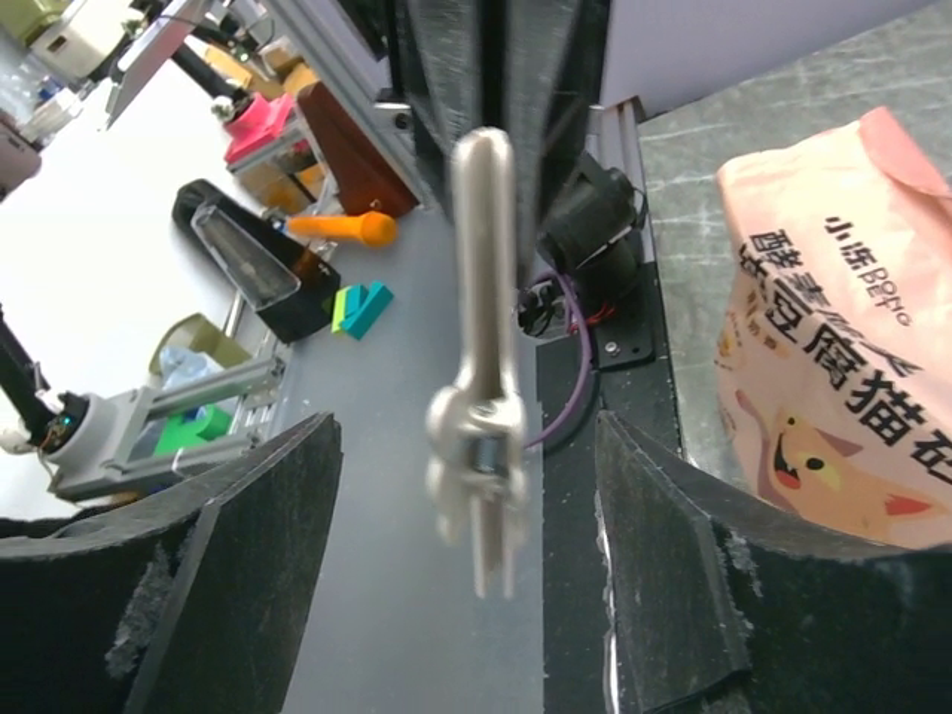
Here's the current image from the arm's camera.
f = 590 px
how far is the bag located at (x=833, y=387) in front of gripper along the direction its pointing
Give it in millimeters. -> approx. 81 mm
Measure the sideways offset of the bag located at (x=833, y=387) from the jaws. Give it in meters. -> right by 0.166 m
